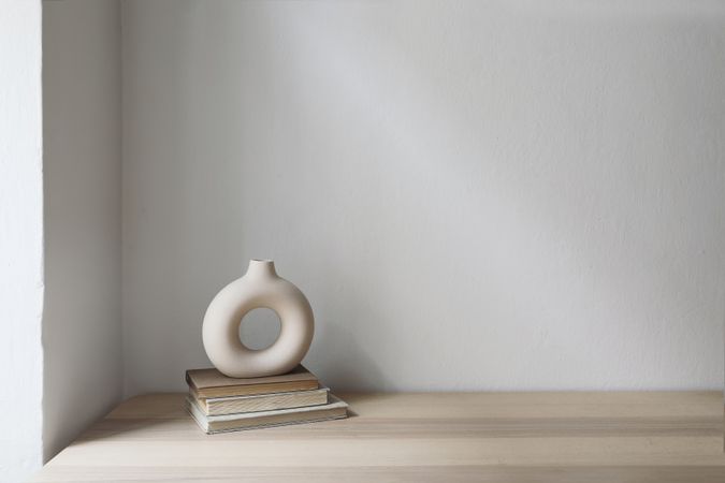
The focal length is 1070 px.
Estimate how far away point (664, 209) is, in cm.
166.6
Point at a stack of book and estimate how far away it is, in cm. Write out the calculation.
Position in the image: (259, 400)
Edge pixels: (186, 400), (345, 403)
Size in the image = √((345 - 186)² + (403 - 400)²) = 159 px
Actual size ≈ 21.9 cm
Depth = focal length × actual size / size in the image = 1070 × 21.9 / 159 = 147.4 cm
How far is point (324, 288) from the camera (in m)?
1.657
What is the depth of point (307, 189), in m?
1.647
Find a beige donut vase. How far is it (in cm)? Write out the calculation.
Position in the image: (250, 299)
Edge pixels: (222, 372), (288, 281)
Size in the image = √((288 - 222)² + (372 - 281)²) = 112 px
Actual size ≈ 15.8 cm
Depth = focal length × actual size / size in the image = 1070 × 15.8 / 112 = 150.9 cm
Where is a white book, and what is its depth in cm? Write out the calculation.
Position in the image: (265, 415)
Edge pixels: (194, 420), (345, 411)
Size in the image = √((345 - 194)² + (420 - 411)²) = 151 px
Actual size ≈ 20.7 cm
Depth = focal length × actual size / size in the image = 1070 × 20.7 / 151 = 146.7 cm
